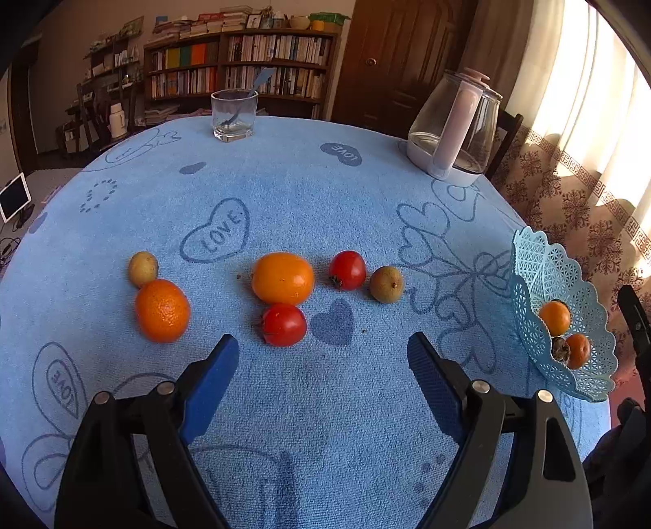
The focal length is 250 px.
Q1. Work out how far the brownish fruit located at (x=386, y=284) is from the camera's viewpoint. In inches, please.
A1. 6.9 in.

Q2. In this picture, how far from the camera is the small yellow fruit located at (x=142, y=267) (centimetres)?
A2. 14.5 cm or so.

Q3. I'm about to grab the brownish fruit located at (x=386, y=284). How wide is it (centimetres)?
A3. Probably around 2.6 cm.

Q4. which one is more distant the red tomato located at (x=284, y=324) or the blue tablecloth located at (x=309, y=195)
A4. I think the blue tablecloth.

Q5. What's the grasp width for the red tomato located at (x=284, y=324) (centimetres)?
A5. Maybe 2.7 cm.

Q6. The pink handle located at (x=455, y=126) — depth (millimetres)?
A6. Looks like 260 mm.

